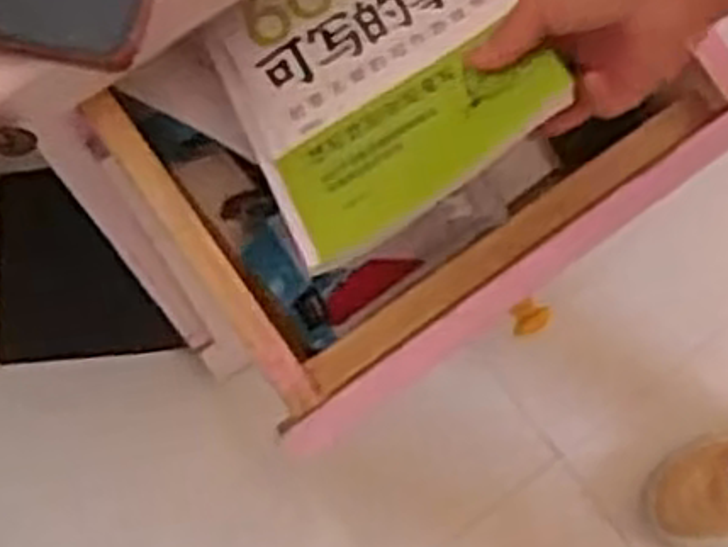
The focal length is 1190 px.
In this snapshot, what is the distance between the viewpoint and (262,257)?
0.620 meters

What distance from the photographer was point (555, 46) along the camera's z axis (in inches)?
20.98

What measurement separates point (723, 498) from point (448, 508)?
26.0cm

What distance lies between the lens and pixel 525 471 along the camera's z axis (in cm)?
117.8

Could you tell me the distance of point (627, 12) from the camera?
49.5 centimetres

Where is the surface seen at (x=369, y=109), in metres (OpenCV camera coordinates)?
(0.003, -0.077, 0.564)

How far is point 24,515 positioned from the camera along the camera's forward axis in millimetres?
1384

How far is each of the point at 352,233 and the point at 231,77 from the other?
0.341 feet

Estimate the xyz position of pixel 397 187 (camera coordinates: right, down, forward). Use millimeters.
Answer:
(16, -39, 547)

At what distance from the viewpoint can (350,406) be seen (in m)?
0.555

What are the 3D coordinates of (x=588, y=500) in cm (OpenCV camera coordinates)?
(22.2, 22.4, 117.1)

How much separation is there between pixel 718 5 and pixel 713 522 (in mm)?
710

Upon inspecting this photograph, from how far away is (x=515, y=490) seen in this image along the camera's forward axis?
116.9 cm

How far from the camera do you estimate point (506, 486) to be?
46.08 inches

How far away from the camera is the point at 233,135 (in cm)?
61.2
